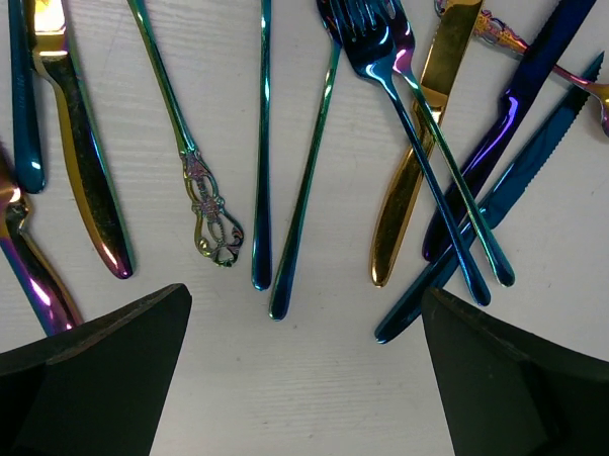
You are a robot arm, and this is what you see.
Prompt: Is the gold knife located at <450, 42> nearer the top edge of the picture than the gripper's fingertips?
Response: yes

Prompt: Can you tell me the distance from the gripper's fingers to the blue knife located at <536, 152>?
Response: around 7.1in

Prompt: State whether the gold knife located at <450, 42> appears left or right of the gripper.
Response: right

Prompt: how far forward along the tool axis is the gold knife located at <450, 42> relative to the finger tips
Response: around 5.1in

